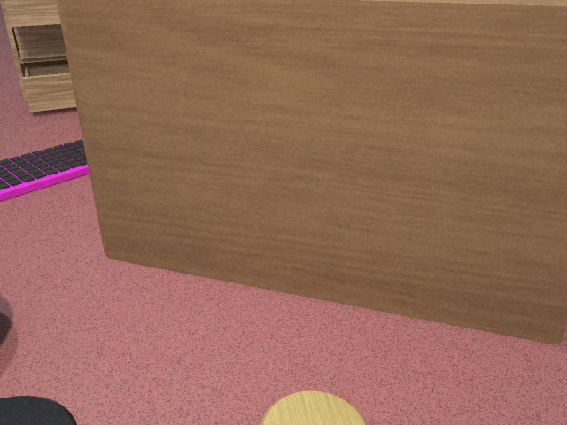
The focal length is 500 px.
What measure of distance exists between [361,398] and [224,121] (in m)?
0.28

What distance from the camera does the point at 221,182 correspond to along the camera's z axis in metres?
0.51

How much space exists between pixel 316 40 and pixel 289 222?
0.586 feet

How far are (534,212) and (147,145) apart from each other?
14.51 inches

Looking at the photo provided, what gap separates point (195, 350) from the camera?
1.537 ft

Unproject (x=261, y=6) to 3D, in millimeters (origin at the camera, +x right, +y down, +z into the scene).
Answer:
(-18, -171, 415)

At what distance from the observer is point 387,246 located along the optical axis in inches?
19.11

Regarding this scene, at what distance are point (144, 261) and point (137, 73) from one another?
0.729ft

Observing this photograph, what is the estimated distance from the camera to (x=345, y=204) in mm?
477

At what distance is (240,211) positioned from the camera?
20.27 inches

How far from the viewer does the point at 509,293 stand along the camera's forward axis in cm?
47.2

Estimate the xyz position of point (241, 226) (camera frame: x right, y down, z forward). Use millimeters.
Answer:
(-44, 14, 523)

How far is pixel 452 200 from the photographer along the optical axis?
446 millimetres

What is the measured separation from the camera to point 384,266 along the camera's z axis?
49.7cm

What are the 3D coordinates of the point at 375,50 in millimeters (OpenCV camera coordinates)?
(74, -131, 406)

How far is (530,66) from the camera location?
1.250ft
